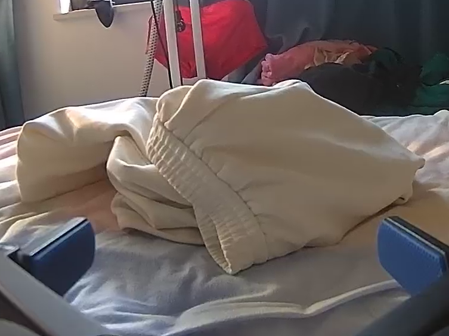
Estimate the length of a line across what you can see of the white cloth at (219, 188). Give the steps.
Physical size: about 18.6 cm
Endpoints: (218, 264), (221, 82)
Size in the image = sqrt((221 - 218)^2 + (264 - 82)^2) = 182 px
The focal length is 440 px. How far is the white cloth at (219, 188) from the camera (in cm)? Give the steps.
Depth = focal length * physical size / size in the image = 440 * 18.6 / 182 = 45.0 cm
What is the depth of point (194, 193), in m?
0.422
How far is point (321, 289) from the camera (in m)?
0.367
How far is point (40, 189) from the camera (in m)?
0.560
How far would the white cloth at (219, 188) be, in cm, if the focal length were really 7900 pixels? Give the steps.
Depth = focal length * physical size / size in the image = 7900 * 18.6 / 182 = 807.4 cm
